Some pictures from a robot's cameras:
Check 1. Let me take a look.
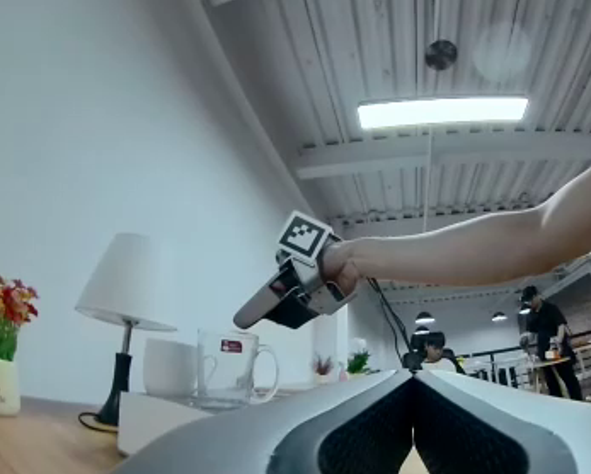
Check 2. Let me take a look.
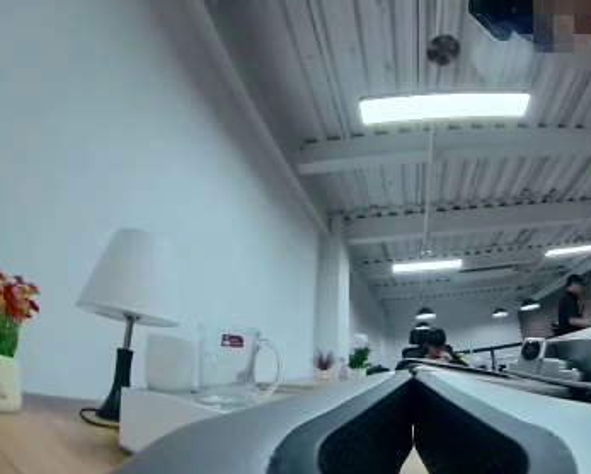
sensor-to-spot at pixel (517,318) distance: 283 centimetres
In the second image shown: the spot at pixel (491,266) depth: 324 centimetres
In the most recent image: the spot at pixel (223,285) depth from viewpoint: 157 centimetres
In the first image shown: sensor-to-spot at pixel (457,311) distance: 298 centimetres
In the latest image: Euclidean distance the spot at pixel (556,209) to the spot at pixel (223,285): 384 centimetres
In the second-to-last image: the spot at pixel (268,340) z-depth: 188 centimetres
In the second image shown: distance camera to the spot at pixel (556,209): 218 centimetres
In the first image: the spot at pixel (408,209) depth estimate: 276 centimetres
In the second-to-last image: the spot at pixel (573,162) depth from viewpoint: 160 centimetres
